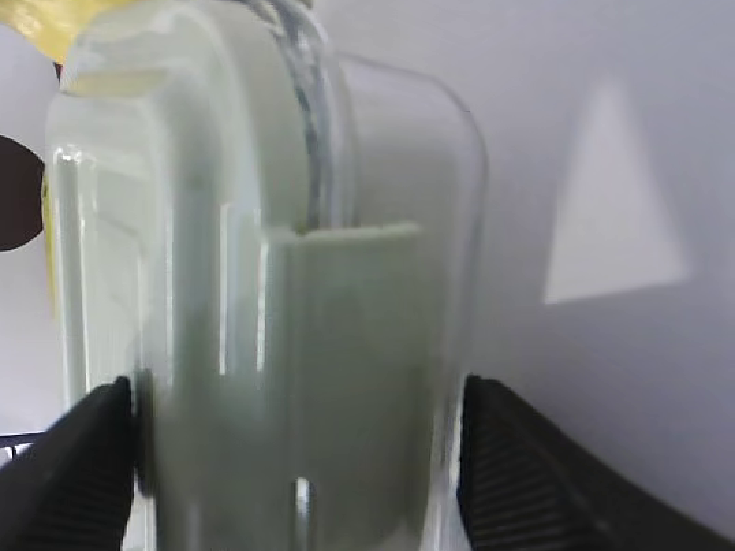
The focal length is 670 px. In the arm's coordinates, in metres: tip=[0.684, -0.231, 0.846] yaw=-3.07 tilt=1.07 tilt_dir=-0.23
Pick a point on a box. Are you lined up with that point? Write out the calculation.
Box: at (269, 321)
Spot straight below the gripper: (294, 423)
Gap right in the image ≈ 0.028 m, ignoring height (the point only appears left of the landing spot because of the viewpoint)
Gap up in the image ≈ 0.027 m
Image right, in the arm's axes = (cos(yaw), sin(yaw)) = (cos(-3.07), sin(-3.07)) = (-0.997, -0.072)
Image up, in the arm's axes = (-sin(yaw), cos(yaw)) = (0.072, -0.997)
Move = gap right × image right + gap up × image up = 0.028 × (-0.997, -0.072) + 0.027 × (0.072, -0.997) = (-0.026, -0.029) m
Goal = tip + move = (0.684, -0.231) + (-0.026, -0.029) = (0.658, -0.260) m
Length of the move = √((-0.026)² + (-0.029)²) = 0.039 m
Lined up (within 0.02 m)? 0.039 ≥ 0.02, so no
